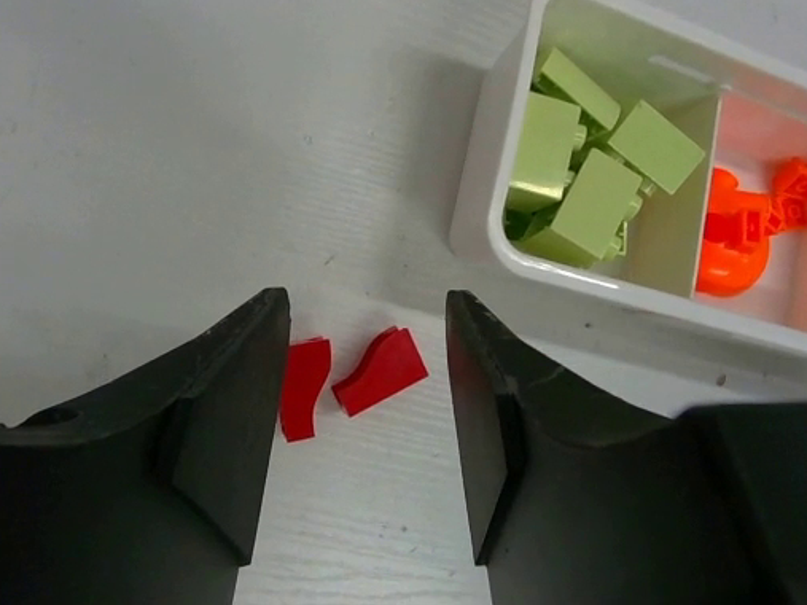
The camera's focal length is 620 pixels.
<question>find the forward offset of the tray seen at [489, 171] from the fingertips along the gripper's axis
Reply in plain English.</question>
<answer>Something like 5.5 cm.</answer>
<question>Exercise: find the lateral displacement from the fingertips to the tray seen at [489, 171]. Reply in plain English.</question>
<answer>For the tray seen at [489, 171]: 3.4 cm right.</answer>
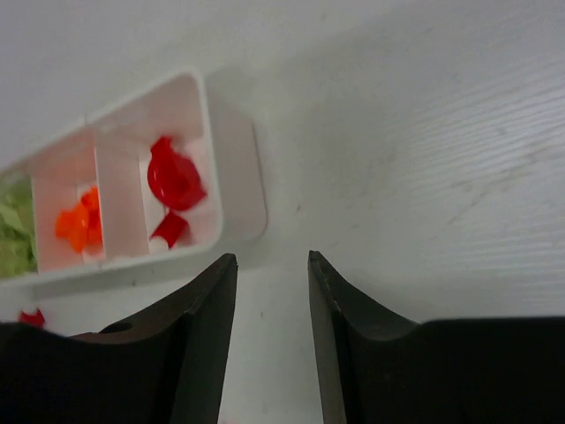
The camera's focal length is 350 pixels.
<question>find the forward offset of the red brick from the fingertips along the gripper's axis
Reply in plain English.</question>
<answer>Something like 6.3 cm.</answer>
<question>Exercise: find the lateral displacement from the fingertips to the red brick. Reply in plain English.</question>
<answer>For the red brick: 24.5 cm left.</answer>
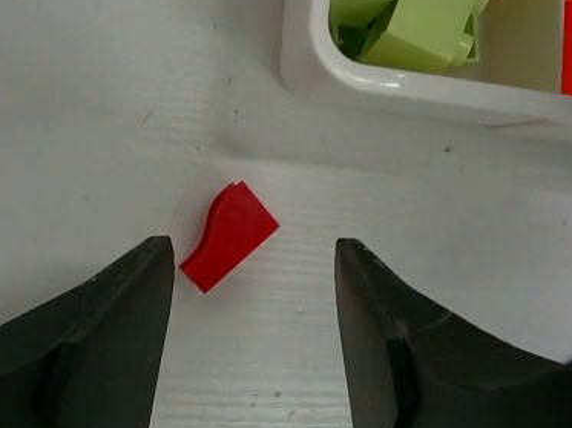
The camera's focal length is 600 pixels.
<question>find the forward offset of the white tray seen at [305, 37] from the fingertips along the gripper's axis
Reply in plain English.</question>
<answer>Something like 4.1 cm.</answer>
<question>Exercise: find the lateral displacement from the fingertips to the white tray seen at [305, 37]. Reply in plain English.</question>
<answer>For the white tray seen at [305, 37]: 1.1 cm right.</answer>
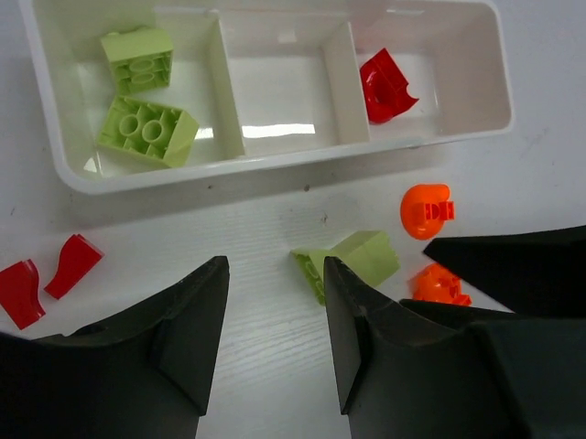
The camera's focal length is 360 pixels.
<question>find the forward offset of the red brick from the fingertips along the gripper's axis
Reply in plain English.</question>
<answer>Something like 17.0 cm.</answer>
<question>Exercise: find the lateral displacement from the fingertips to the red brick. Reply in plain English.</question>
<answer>For the red brick: 7.5 cm right.</answer>
